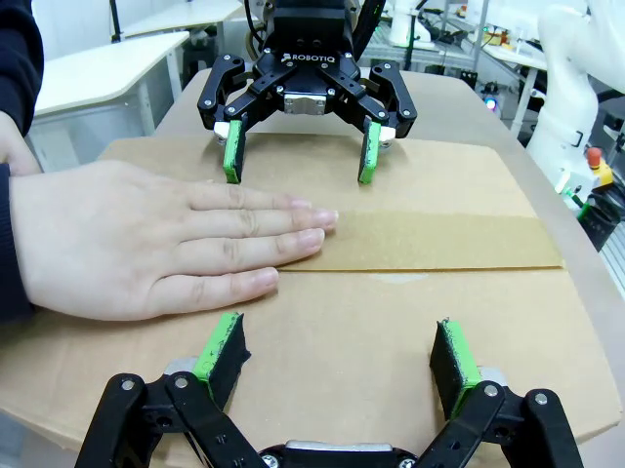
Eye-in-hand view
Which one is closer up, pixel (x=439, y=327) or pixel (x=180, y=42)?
pixel (x=439, y=327)
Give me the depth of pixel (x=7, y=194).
11.0 centimetres
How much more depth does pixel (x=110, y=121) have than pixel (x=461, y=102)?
29.9 centimetres
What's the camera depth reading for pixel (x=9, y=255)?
10.7 centimetres
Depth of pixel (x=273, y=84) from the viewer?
22.7 centimetres
